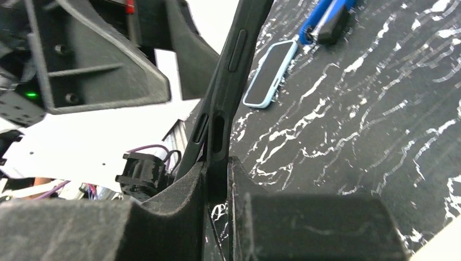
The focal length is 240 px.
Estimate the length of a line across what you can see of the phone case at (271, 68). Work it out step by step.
True size ≈ 15.6 cm
Endpoints: (253, 107), (286, 40)
Size in pixels = √((286 - 253)² + (107 - 40)²) = 75 px
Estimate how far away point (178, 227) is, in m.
0.058
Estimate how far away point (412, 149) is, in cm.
23.9
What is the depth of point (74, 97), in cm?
14.8
